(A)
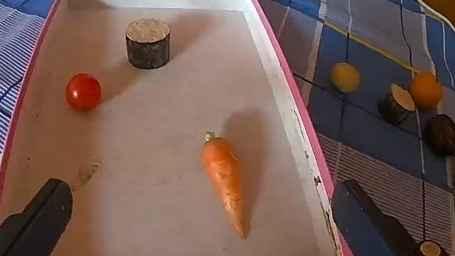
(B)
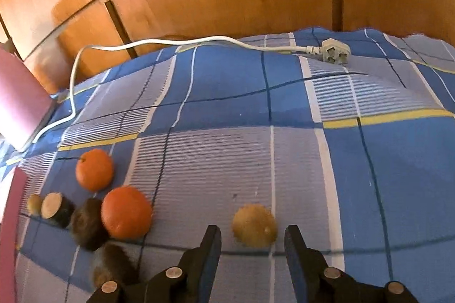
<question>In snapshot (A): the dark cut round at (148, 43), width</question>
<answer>0.032 m</answer>
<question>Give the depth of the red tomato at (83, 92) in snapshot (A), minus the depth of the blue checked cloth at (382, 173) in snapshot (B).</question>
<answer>0.054 m</answer>
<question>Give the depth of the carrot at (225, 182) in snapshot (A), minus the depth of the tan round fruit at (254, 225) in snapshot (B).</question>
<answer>0.056 m</answer>
